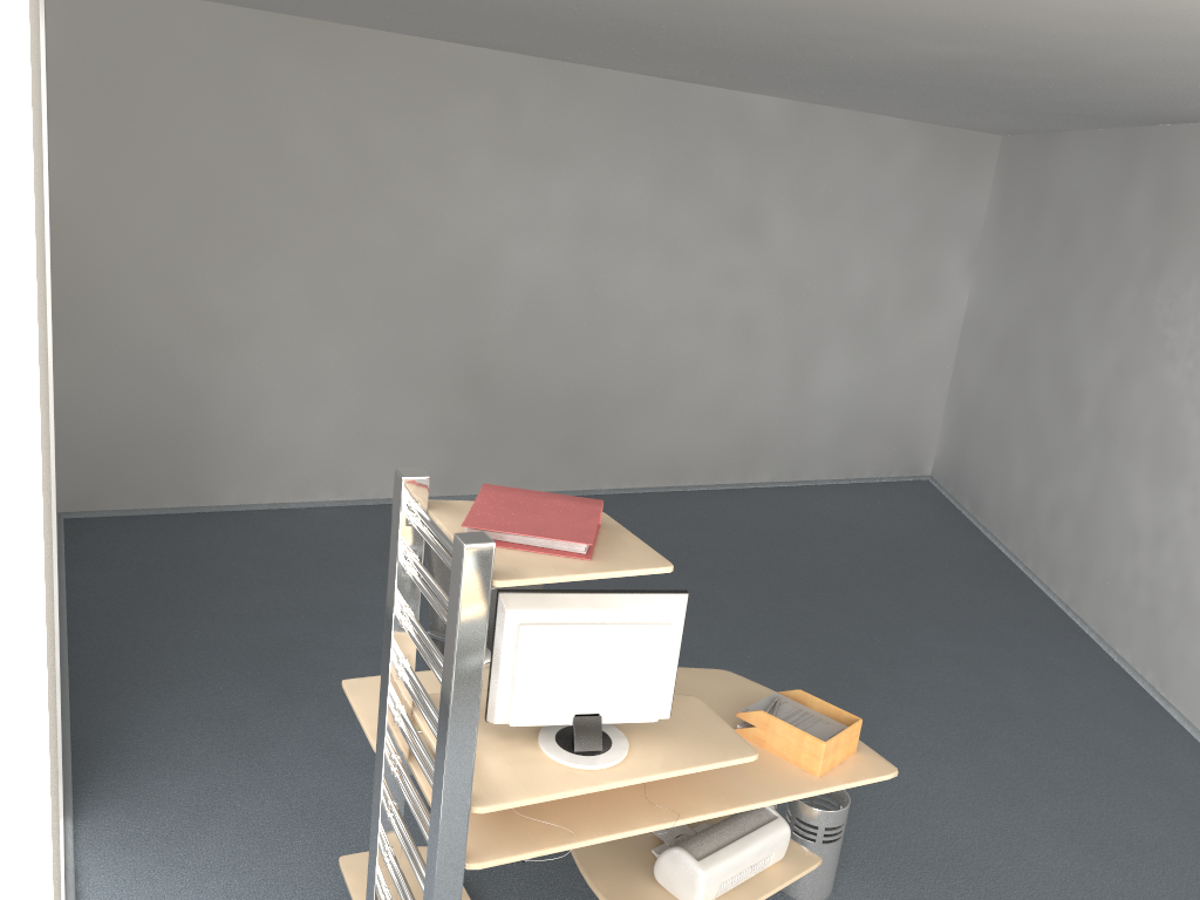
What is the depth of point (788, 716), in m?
3.215
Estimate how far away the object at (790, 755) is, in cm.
323.0
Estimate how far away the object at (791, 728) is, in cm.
321.5
